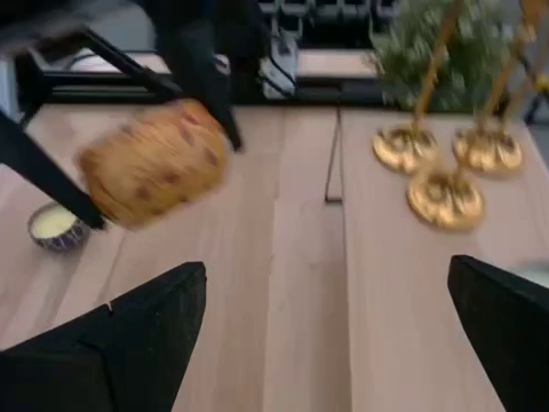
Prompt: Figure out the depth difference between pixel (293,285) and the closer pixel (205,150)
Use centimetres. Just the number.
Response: 28.7

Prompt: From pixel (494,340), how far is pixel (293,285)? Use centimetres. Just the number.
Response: 35.6

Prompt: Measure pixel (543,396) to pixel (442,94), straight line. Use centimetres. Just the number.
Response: 43.3

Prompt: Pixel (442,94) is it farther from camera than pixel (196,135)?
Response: Yes

